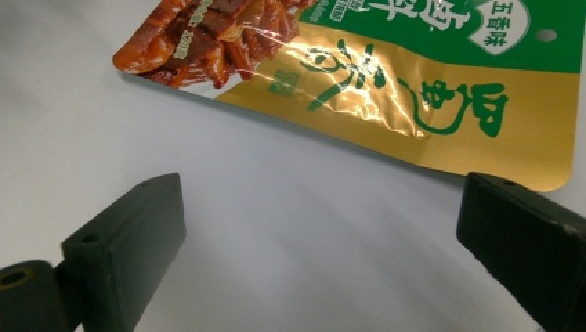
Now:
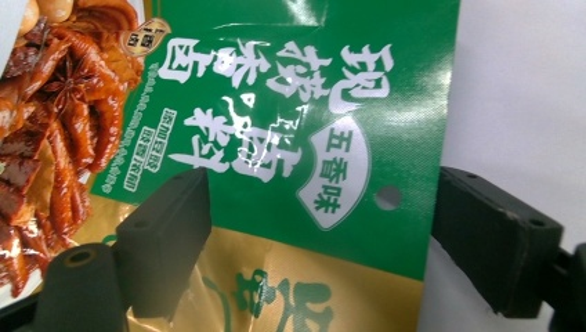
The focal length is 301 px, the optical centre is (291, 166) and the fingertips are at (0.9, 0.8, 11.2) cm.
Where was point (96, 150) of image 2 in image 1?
out of view
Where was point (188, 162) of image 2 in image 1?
[385, 8]
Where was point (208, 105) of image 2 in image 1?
out of view
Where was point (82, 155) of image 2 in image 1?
out of view
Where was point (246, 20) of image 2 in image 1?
out of view
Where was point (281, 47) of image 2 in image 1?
out of view
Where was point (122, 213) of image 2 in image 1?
[328, 34]
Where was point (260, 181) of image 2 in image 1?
[438, 29]
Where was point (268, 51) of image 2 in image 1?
out of view
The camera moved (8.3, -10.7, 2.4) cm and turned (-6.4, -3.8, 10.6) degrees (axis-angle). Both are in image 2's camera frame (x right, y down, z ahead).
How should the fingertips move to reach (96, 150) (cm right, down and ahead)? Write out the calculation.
In image 1: out of view, so can't triangulate
Depth by eye ≈ 13.1 cm
Right of the camera = (x - centre x) * depth / focal length = (96 - 291) * 13.1 / 301 = -8.5 cm
Down from the camera = (y - centre y) * depth / focal length = (150 - 166) * 13.1 / 301 = -0.7 cm
Offset = (right, down, depth) - fingertips = (-8.5, -0.7, 13.1) - (0.9, 0.8, 11.2) = (-9.4, -1.5, 1.9) cm
Would closing now pinch that exact spot? no
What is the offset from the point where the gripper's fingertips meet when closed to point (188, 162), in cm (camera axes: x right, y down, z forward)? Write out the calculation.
In image 1: (385, 8)
Lens distortion: small
Corrected for the turn = (385, 8) rotated by (6.4, 3.8, -10.6) degrees = (378, -60)
Parallax in y = -60 - 162 = -222 px
Pixels from centre = -60 - 166 = -226 px
Depth = (focal length * move down - pixels from centre * move ahead) / parallax = (301 * (-10.7) - (-226) * 2.4) / (-222) = (-3220.7 - (-542.4)) / (-222) = -2678.3 / (-222) = 12.1 cm
Right of the camera = (x - centre x) * depth / focal length = (188 - 291) * 12.1 / 301 = -4.1 cm
Down from the camera = (y - centre y) * depth / focal length = (162 - 166) * 12.1 / 301 = -0.2 cm
Offset = (right, down, depth) - fingertips = (-4.1, -0.2, 12.1) - (0.9, 0.8, 11.2) = (-5.0, -1.0, 0.9) cm
Would closing now pinch that exact spot? no
